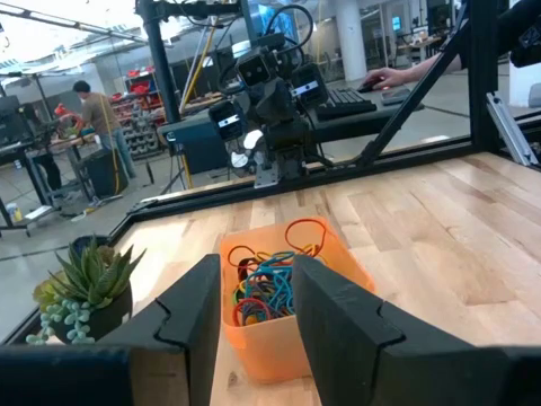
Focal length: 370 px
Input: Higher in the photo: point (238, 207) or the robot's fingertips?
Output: Point (238, 207).
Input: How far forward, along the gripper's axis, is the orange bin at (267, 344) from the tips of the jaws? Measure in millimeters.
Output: 102 millimeters.
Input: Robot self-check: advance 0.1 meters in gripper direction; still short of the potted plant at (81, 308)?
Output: Yes.
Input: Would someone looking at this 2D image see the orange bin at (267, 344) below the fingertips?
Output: Yes.
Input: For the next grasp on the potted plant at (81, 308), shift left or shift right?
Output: Left.
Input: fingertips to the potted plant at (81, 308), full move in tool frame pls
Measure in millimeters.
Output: 144 millimeters left, 150 millimeters down, 190 millimeters forward.
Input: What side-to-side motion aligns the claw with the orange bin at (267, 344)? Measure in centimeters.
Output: 1.9 centimeters right.
